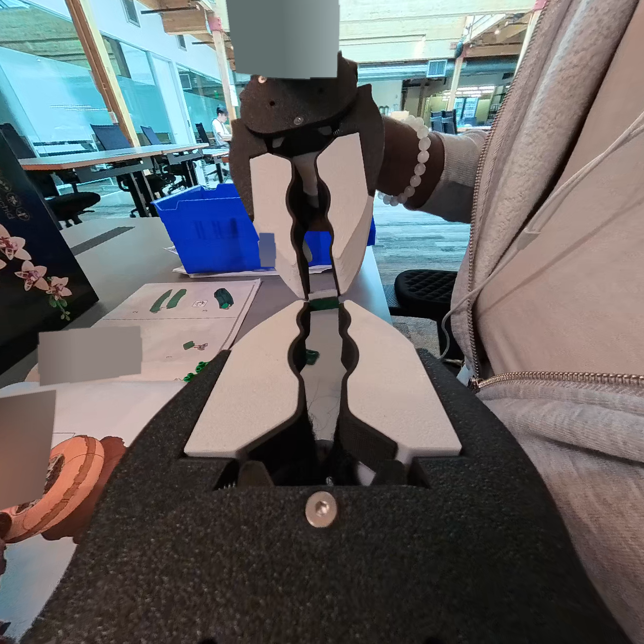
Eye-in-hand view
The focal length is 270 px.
The spot at pixel (x=99, y=168) sits deeper in the scene than the spot at pixel (x=521, y=322), by 78 in.
From the lens, the spot at pixel (x=493, y=11) is about 175 in away.
Between the spot at pixel (x=461, y=569) and the spot at pixel (x=214, y=259), the one lying at greater depth is the spot at pixel (x=214, y=259).
